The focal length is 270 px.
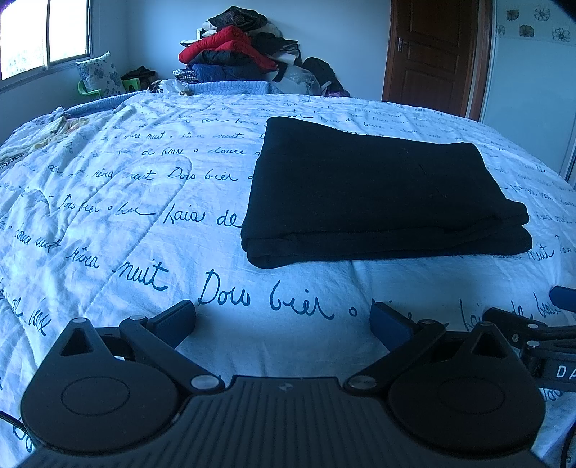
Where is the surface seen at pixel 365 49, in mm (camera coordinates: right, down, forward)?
(754, -1863, 2004)

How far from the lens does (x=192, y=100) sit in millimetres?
644

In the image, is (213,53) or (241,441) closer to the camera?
(241,441)

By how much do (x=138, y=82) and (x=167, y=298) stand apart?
2.904m

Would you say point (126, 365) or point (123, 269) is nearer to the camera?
point (126, 365)

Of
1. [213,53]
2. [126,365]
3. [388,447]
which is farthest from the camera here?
[213,53]

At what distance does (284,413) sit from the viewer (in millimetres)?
51

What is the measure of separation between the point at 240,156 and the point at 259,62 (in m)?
2.120

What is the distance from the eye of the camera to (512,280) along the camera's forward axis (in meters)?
0.159

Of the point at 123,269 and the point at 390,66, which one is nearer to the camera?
the point at 123,269

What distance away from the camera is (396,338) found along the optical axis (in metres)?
0.110

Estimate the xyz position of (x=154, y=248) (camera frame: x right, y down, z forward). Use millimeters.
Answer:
(-98, 3, 186)

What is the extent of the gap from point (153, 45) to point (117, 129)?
2812mm

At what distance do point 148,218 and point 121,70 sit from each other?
10.425 ft

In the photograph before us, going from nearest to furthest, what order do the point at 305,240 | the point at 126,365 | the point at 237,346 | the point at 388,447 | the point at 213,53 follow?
the point at 388,447 → the point at 126,365 → the point at 237,346 → the point at 305,240 → the point at 213,53

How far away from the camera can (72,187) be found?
262mm

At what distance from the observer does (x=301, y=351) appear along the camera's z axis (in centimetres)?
13.3

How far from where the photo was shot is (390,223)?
0.175 meters

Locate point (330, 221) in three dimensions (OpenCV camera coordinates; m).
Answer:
(0.029, -0.015, 0.173)

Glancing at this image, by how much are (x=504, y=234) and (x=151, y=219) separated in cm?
30.9

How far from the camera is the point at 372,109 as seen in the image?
569 mm

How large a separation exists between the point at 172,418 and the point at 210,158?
297 mm

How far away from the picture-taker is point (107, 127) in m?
0.469
